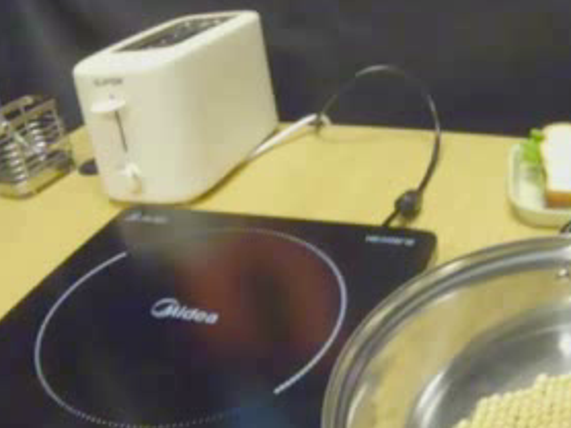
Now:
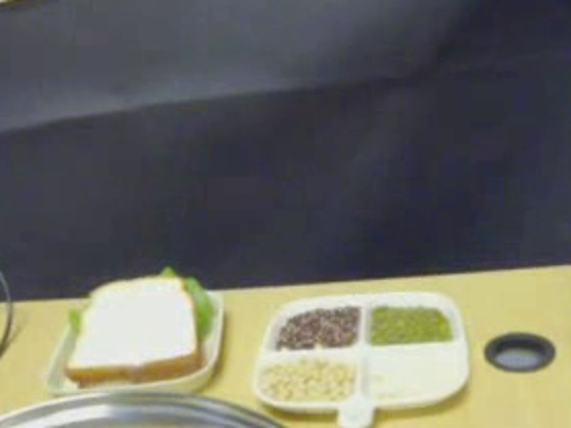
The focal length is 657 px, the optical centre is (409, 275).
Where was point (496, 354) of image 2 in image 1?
out of view
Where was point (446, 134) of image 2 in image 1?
out of view
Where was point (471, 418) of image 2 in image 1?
out of view
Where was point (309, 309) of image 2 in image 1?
out of view
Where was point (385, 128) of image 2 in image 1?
out of view
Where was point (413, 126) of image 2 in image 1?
out of view
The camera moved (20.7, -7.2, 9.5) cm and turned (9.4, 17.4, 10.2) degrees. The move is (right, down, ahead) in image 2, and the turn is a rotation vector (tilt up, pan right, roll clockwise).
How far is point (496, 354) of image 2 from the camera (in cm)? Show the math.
In image 1: out of view, so can't triangulate
Depth by eye: about 50.5 cm
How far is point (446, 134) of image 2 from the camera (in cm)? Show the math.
In image 1: out of view, so can't triangulate
Depth by eye: about 72.2 cm
